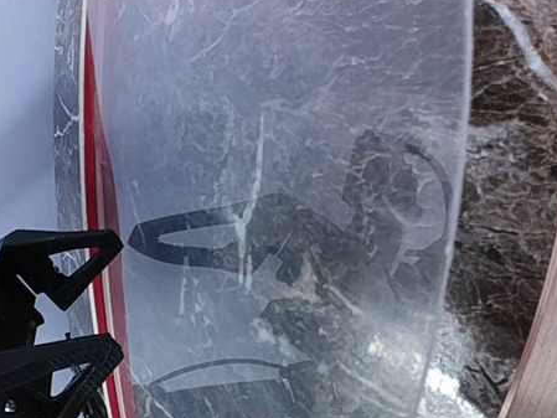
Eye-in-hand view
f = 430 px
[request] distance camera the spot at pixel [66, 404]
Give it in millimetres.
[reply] 176
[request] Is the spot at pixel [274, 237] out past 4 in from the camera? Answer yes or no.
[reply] Yes
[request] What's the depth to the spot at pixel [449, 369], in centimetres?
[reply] 9.8
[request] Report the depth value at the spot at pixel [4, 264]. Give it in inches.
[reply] 9.2
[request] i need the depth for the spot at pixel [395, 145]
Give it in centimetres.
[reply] 10.7
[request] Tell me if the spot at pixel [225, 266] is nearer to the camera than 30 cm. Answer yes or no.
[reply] Yes
